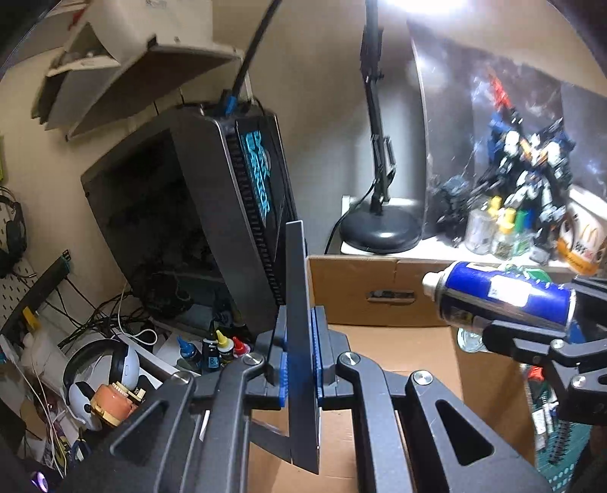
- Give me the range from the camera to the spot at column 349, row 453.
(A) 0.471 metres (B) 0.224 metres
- B
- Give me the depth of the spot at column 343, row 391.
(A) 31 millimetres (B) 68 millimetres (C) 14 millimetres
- B
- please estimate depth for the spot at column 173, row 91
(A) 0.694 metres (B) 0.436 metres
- B
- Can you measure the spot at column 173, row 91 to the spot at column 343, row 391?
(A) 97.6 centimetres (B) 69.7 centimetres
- B
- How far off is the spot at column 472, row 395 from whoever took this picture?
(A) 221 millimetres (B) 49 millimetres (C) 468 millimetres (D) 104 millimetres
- A
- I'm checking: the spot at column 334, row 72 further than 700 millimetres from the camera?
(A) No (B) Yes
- A
